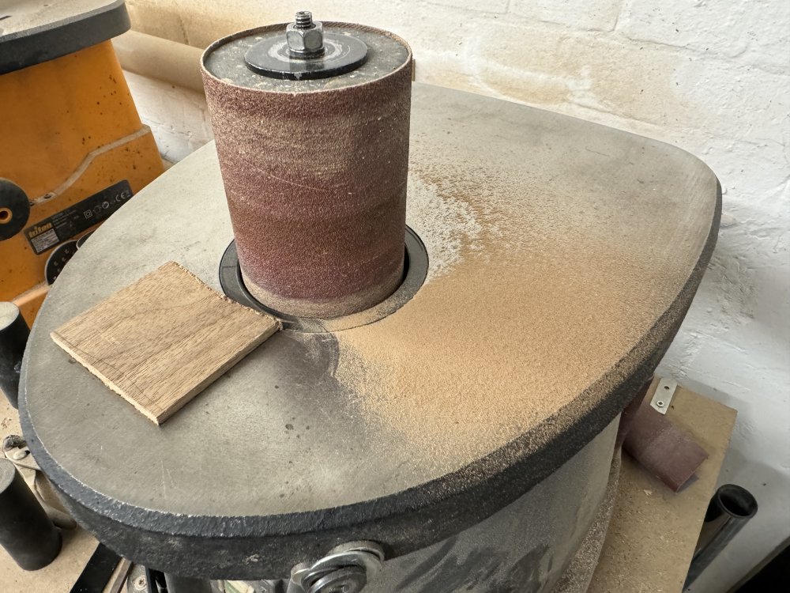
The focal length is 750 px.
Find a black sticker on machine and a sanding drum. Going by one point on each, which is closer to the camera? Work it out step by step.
Black sticker on machine: pixel (77, 217), depth ≈ 50.0 cm
Sanding drum: pixel (314, 161), depth ≈ 27.7 cm
Comparison: 27.7 < 50.0
Answer: sanding drum
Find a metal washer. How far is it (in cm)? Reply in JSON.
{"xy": [306, 69], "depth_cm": 27.6}
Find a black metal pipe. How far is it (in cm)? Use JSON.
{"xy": [720, 526], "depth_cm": 50.6}
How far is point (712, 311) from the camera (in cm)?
53.6
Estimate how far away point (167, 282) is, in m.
0.33
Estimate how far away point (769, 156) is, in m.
0.46
